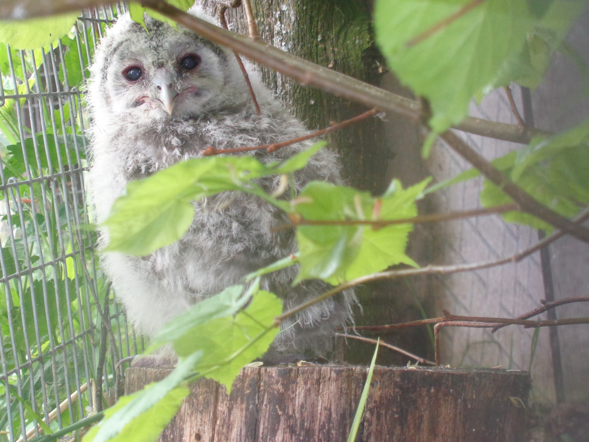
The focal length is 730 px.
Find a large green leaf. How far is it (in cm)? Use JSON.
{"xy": [175, 197], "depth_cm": 35.8}
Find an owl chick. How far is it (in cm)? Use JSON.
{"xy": [171, 128], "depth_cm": 67.0}
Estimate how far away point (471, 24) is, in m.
0.328
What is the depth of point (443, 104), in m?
0.320
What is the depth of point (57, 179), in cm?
73.9
